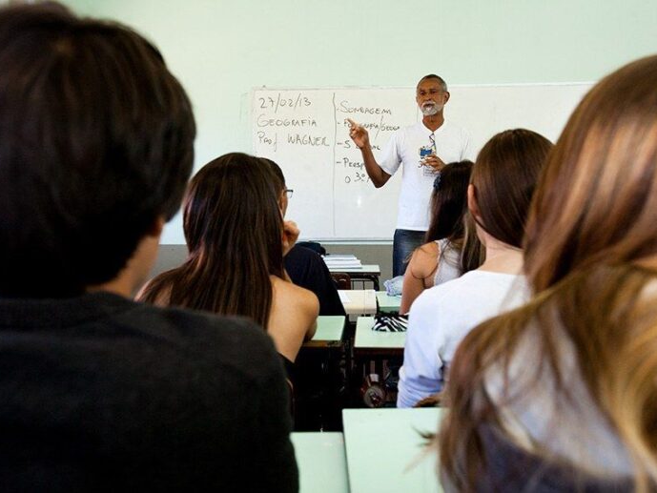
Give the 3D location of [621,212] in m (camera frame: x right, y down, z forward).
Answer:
(0.28, -0.03, 0.58)

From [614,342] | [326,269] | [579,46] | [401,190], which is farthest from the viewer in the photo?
[579,46]

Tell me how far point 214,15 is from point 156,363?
4862 mm

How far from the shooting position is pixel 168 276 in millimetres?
1640

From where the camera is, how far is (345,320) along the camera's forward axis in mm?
2384

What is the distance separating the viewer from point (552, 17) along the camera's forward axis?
15.6 feet

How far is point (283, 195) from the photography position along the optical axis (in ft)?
7.18

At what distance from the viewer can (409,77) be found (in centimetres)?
481

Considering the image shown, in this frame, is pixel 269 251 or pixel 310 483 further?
pixel 269 251

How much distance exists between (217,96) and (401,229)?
2.06m

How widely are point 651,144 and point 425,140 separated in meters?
3.50

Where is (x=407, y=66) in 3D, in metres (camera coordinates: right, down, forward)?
(0.64, -1.45, 4.82)

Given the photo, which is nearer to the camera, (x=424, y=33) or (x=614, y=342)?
(x=614, y=342)

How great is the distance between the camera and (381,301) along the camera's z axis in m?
2.86

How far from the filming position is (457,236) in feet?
7.63

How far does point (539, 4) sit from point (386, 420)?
14.4 ft

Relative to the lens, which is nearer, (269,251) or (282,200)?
(269,251)

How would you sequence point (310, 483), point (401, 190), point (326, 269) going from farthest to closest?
1. point (401, 190)
2. point (326, 269)
3. point (310, 483)

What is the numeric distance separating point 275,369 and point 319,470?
0.60m

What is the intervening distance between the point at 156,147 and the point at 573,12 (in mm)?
4965

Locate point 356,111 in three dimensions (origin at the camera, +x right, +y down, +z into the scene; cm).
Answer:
(22, -109, 482)

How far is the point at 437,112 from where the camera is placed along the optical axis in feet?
13.3

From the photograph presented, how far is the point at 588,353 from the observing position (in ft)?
1.68
